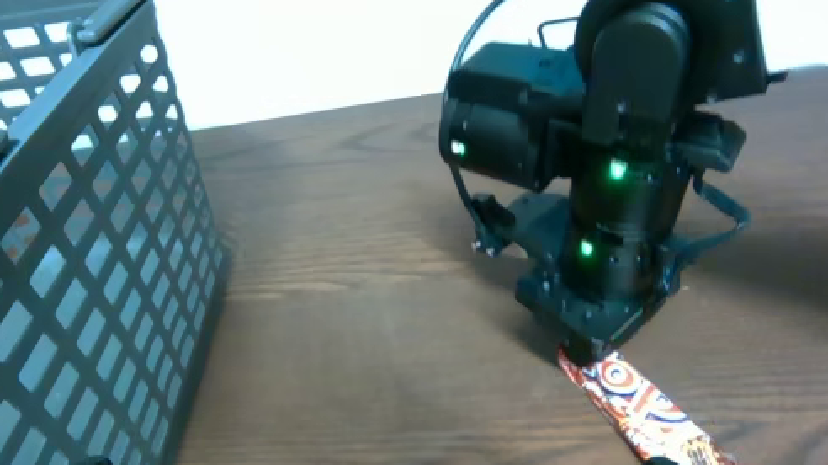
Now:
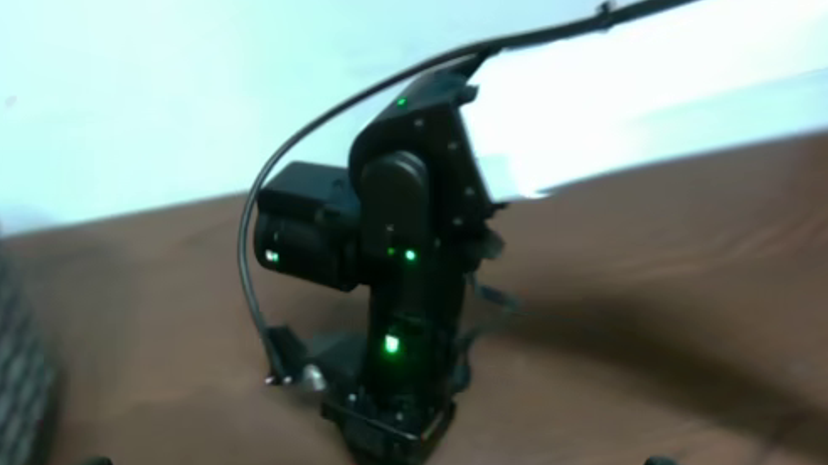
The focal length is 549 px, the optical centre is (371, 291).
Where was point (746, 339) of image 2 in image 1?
out of view
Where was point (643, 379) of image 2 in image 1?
out of view
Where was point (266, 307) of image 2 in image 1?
[417, 212]
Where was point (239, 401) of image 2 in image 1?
[387, 299]
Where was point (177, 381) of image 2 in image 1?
[330, 275]
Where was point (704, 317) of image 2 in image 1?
out of view
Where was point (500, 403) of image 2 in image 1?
[661, 329]
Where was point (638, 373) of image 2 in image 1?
out of view
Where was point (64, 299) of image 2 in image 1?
[230, 192]
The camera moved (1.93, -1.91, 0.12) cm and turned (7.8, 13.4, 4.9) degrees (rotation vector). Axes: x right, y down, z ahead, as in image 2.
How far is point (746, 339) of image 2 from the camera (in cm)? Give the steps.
In image 1: out of view, so can't triangulate
Depth by eye ≈ 50.8 cm
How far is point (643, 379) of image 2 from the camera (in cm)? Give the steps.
In image 1: out of view, so can't triangulate
Depth by eye ≈ 47.9 cm
